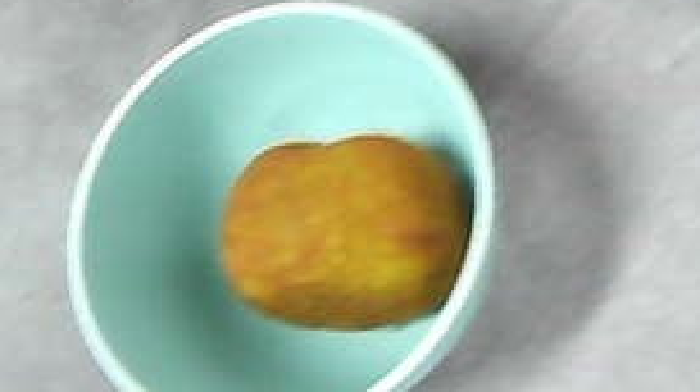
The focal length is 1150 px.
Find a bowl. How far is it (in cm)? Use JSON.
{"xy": [275, 75], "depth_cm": 33.9}
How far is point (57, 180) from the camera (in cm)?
39.4
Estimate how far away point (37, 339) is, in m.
0.376
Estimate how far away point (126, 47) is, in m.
0.403
